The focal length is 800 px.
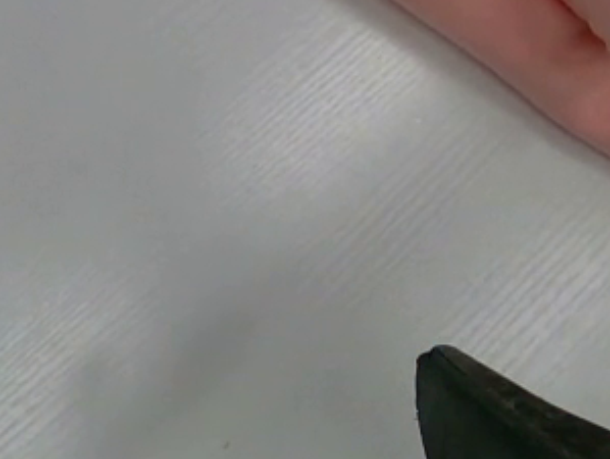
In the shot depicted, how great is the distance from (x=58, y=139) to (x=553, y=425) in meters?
0.256

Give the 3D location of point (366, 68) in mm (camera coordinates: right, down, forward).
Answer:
(25, -67, 343)

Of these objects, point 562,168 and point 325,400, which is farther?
point 562,168

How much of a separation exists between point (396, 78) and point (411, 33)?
0.83 inches

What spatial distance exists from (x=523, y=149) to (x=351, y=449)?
0.145 m

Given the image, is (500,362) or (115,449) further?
(500,362)

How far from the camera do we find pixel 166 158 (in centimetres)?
32.1

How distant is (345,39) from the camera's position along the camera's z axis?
0.343 metres

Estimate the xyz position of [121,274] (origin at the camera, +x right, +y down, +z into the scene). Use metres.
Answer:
(-0.073, 0.018, 0.310)

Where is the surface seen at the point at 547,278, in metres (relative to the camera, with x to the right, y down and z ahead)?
(0.100, 0.021, 0.342)

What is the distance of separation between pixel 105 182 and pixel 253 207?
0.199ft

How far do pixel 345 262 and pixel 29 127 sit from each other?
0.138 meters

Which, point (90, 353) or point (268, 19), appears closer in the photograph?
point (90, 353)

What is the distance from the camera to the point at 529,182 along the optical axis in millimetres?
348

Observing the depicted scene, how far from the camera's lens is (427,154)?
34.1 centimetres

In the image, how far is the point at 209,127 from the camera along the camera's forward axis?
0.326 m

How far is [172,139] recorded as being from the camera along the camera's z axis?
322 mm

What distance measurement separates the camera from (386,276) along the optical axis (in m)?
0.330

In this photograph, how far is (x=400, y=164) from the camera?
0.339 metres

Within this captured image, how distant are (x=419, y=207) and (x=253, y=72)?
0.088 metres

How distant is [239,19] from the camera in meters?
0.336
